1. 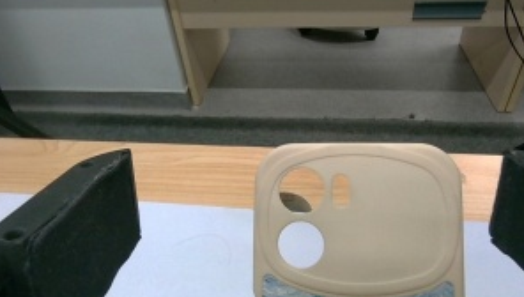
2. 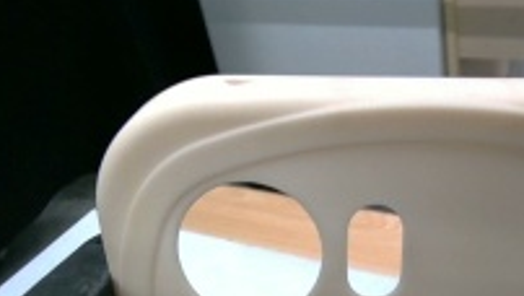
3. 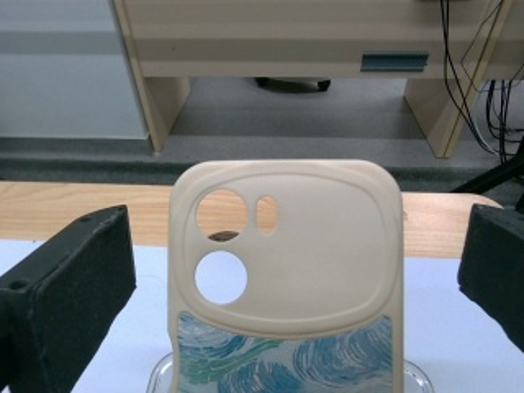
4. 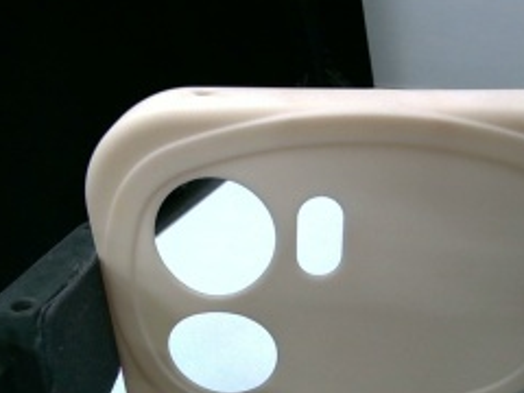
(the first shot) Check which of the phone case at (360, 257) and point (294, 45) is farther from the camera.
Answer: Point (294, 45) is the farther one.
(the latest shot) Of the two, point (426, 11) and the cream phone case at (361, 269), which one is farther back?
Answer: Point (426, 11) is deeper.
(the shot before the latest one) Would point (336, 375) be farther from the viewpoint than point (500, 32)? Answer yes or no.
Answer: no
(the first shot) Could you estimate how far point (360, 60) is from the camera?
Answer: 1.75 m from the camera.
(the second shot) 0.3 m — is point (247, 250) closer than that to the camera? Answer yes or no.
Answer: no
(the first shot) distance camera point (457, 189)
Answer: About 0.15 m.
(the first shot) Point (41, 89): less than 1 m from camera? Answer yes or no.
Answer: no
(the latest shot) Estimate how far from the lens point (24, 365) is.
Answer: 0.07 m or so.
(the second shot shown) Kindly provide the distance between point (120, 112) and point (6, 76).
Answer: roughly 0.32 m
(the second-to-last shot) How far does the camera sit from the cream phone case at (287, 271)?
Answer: 0.12 m or so.
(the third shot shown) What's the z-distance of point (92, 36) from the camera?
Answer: I'd say 1.19 m.
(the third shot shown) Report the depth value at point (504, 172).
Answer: Its depth is about 1.04 m.
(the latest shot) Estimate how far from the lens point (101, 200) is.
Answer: The depth is 0.08 m.
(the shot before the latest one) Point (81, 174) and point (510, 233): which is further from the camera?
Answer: That's point (81, 174).
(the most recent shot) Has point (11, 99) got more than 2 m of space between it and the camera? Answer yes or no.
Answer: no
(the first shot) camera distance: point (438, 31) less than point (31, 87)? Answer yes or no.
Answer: no
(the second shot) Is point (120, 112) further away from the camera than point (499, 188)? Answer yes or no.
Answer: yes
